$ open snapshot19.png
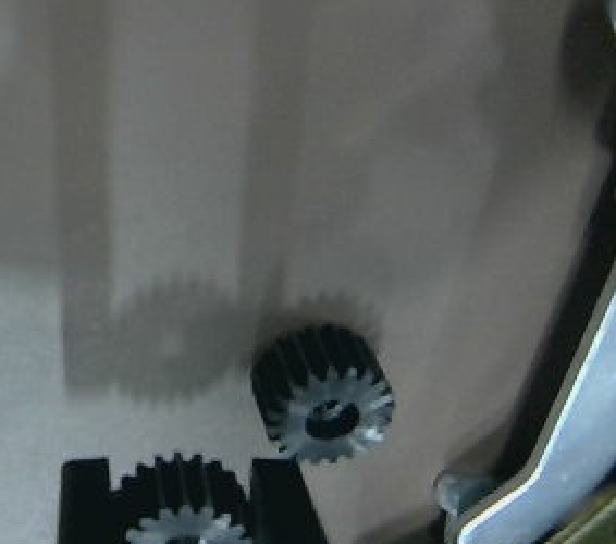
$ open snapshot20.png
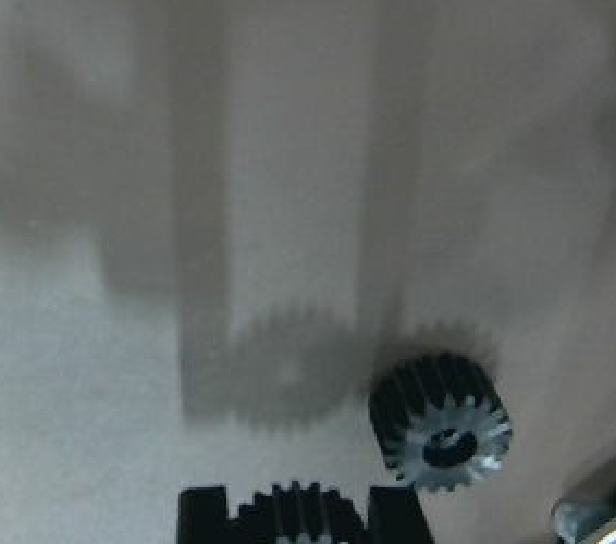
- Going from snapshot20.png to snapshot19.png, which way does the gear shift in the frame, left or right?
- left
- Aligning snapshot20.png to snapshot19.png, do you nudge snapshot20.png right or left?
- left
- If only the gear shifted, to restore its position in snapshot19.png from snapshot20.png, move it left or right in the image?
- left
